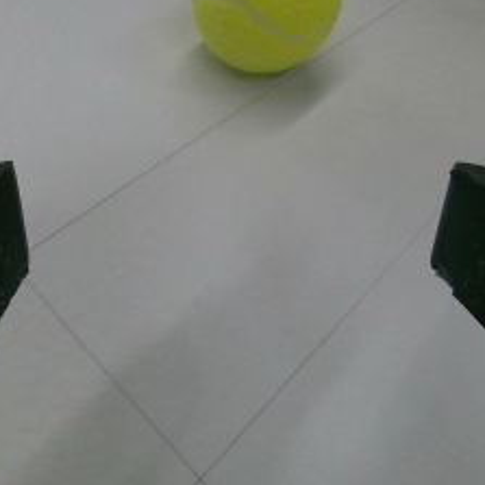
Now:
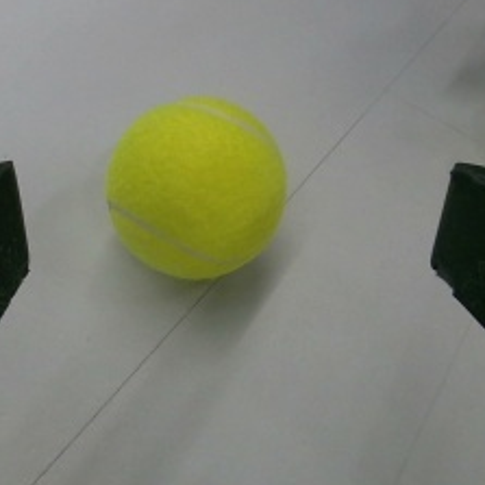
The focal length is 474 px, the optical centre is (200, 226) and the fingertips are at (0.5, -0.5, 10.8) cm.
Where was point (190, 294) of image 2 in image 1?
[252, 93]
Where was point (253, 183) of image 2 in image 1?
out of view
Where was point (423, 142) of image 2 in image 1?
[470, 15]
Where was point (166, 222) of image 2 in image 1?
out of view
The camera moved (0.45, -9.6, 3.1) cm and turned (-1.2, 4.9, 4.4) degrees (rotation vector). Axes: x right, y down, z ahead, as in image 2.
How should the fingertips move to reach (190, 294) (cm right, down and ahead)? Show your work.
Match in image 1: (252, 93)
Lens distortion: small
Without the rotation = (252, 93) rotated by (1.2, -4.9, -4.4) degrees = (201, 81)
Parallax in y = 81 - 294 = -213 px
Pixels from centre = 81 - 226 = -145 px
Depth = (focal length * move down - pixels from centre * move ahead) / parallax = (474 * (-9.6) - (-145) * 3.1) / (-213) = (-4550.4 - (-449.5)) / (-213) = -4100.9 / (-213) = 19.3 cm
Right of the camera = (x - centre x) * depth / focal length = (190 - 200) * 19.3 / 474 = -0.4 cm
Down from the camera = (y - centre y) * depth / focal length = (294 - 226) * 19.3 / 474 = 2.8 cm
From the fingertips = (right, down, depth) - fingertips = (-0.4, 2.8, 19.3) - (0.5, -0.5, 10.8) = (-0.9, 3.3, 8.5) cm
Is that point where the fingertips would close? no
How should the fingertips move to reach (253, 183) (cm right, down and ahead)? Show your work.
Match in image 1: out of view, so can't triangulate
Depth ≈ 15.3 cm
Right of the camera = (x - centre x) * depth / focal length = (253 - 200) * 15.3 / 474 = 1.7 cm
Down from the camera = (y - centre y) * depth / focal length = (183 - 226) * 15.3 / 474 = -1.4 cm
From the fingertips = (right, down, depth) - fingertips = (1.7, -1.4, 15.3) - (0.5, -0.5, 10.8) = (1.2, -0.9, 4.5) cm
Is that point where the fingertips would close? no
